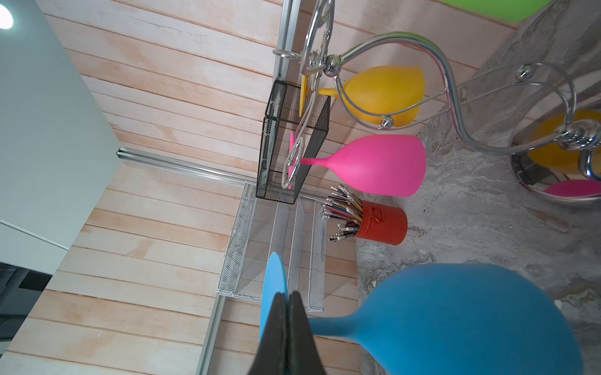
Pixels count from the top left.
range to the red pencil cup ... 50.0 cm
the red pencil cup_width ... 11.3 cm
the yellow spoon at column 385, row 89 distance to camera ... 29.0 cm
